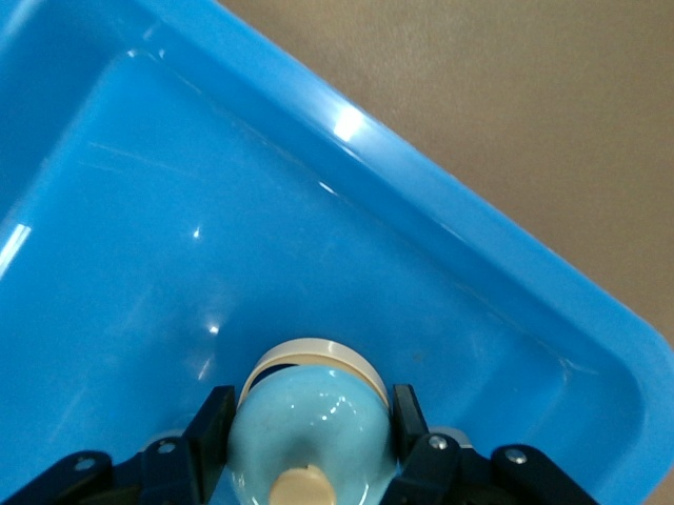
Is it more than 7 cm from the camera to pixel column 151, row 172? yes
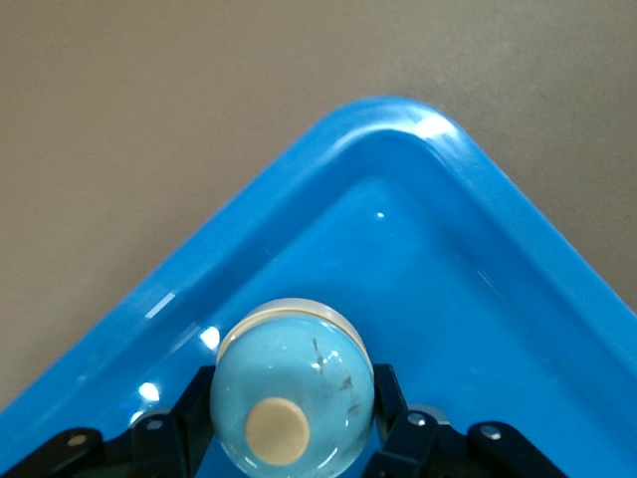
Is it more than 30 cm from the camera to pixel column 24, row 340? no
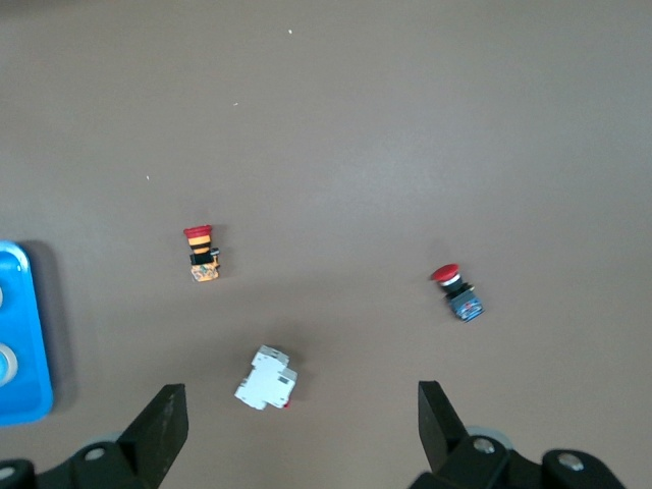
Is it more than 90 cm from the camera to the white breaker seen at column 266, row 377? no
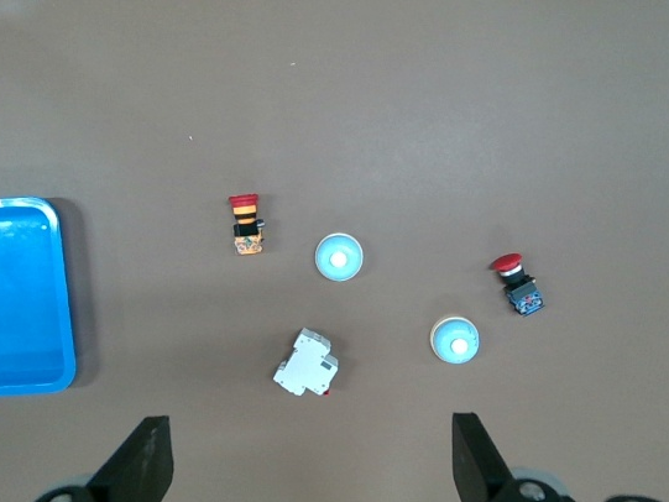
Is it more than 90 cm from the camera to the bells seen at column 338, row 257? no
